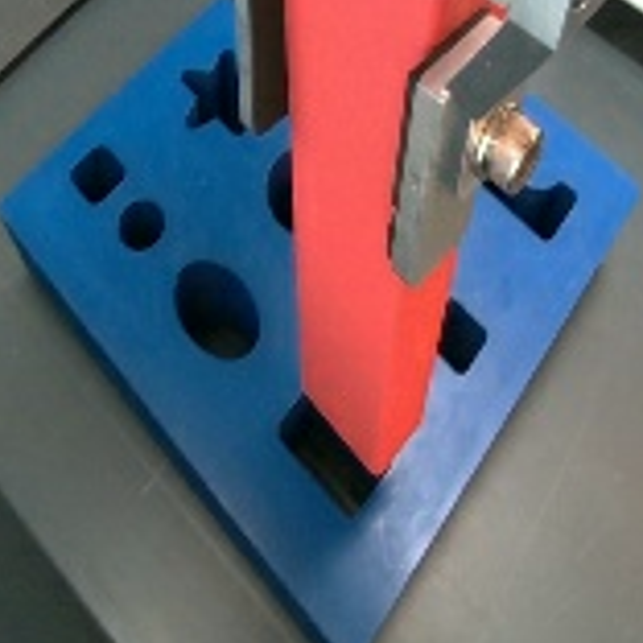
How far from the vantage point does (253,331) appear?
32.1 centimetres

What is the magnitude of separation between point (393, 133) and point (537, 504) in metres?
0.229

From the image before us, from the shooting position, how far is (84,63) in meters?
0.406

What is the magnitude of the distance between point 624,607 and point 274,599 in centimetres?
16.3

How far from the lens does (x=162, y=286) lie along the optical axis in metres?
0.295

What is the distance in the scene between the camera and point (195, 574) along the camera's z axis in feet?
0.985

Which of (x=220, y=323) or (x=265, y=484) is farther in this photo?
(x=220, y=323)

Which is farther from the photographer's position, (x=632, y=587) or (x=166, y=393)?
(x=632, y=587)

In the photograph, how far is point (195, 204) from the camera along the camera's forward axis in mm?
312

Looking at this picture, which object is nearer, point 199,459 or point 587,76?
point 199,459

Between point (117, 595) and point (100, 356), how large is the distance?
8.3 centimetres

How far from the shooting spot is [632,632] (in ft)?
0.990

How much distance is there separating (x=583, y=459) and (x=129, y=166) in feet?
0.831

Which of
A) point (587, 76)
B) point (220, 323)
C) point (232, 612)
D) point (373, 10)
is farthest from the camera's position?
point (587, 76)

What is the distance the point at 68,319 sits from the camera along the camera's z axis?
1.090 feet

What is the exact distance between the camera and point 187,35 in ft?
1.151

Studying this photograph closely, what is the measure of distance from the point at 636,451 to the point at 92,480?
0.273m

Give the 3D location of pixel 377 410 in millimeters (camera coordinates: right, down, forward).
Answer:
(17, 20, 200)

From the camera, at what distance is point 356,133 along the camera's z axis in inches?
5.60

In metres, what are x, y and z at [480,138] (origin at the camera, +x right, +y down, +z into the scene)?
(0.030, -0.026, 0.123)

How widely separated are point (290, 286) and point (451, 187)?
0.570ft

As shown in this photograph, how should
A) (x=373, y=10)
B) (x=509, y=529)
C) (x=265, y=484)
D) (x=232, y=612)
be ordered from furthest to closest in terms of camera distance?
1. (x=509, y=529)
2. (x=232, y=612)
3. (x=265, y=484)
4. (x=373, y=10)

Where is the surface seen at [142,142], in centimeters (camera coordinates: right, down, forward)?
(-9.1, -6.8, 32.3)
